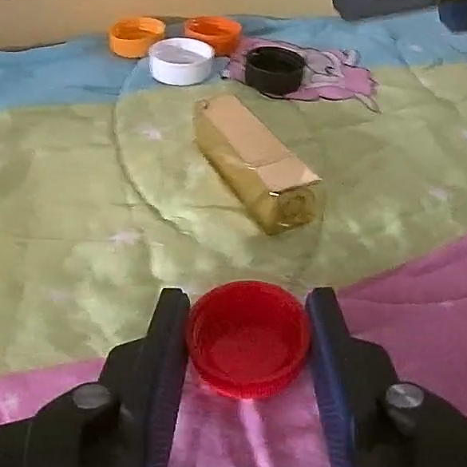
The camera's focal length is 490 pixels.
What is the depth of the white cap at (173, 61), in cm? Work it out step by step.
True size ≈ 3.0 cm
Endpoints: (149, 61), (212, 61)
Apparent size = 212 − 149 = 63 px
Distance = focal length × true size ÷ apparent size = 490 × 3.0 ÷ 63 = 23.3 cm
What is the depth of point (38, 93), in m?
0.21
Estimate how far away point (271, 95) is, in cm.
22.9
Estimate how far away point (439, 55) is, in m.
0.29
